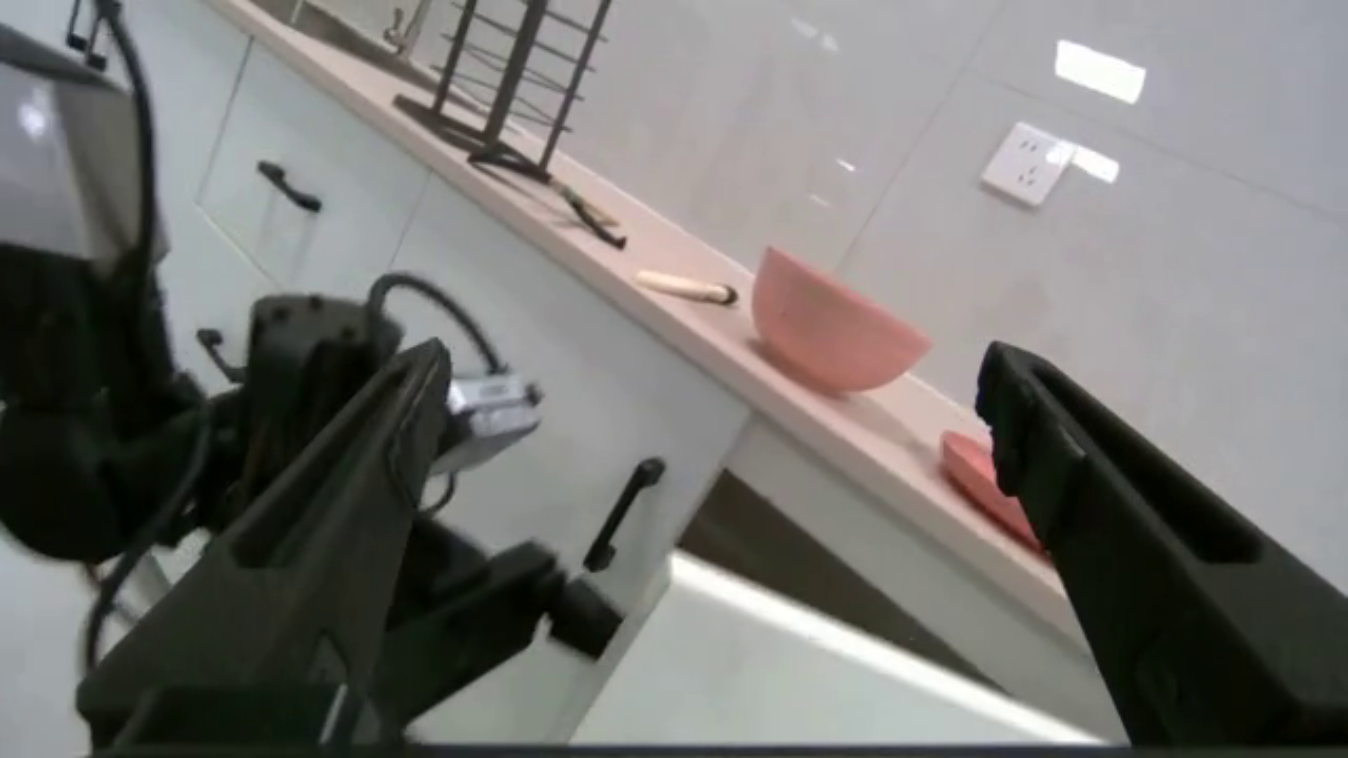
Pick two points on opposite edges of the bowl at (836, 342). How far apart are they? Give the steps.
Physical span ≈ 12.2 cm
Opposite edges: (752, 290), (893, 378)
Apparent span = √((893 − 752)² + (378 − 290)²) = 166 px
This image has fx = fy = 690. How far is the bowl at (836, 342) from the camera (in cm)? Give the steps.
Depth = focal length × physical span ÷ apparent span = 690 × 12.2 ÷ 166 = 50.7 cm
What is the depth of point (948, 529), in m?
0.38
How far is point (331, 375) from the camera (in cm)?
21.2
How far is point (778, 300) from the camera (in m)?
0.50
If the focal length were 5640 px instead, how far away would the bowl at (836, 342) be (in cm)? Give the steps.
Depth = focal length × physical span ÷ apparent span = 5640 × 12.2 ÷ 166 = 414.5 cm
